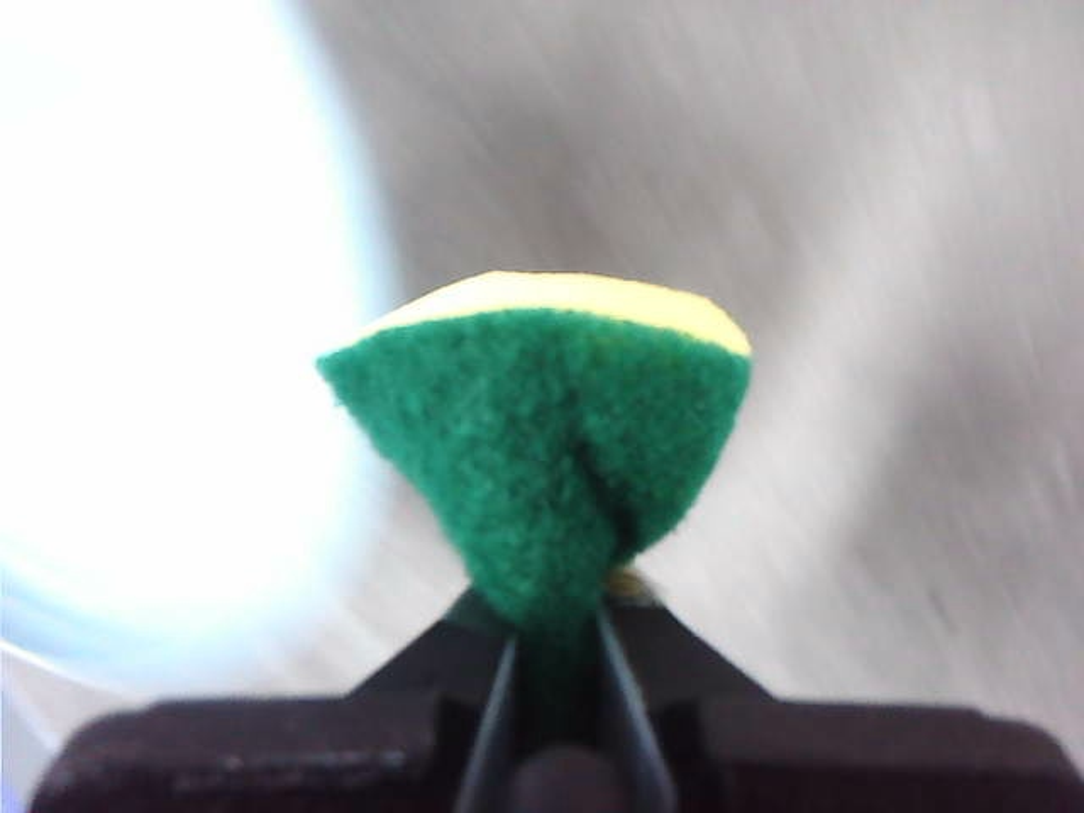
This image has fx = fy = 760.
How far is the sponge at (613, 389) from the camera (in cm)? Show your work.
Physical size ≈ 4.8 cm
Edges: (437, 517), (722, 311)
Size in pixels = √((722 - 437)² + (517 - 311)²) = 352 px
Distance from the camera = focal length × physical size / size in pixels = 760 × 4.8 / 352 = 10.4 cm
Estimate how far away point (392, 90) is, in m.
0.348
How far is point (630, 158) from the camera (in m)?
0.311
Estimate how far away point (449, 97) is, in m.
0.342
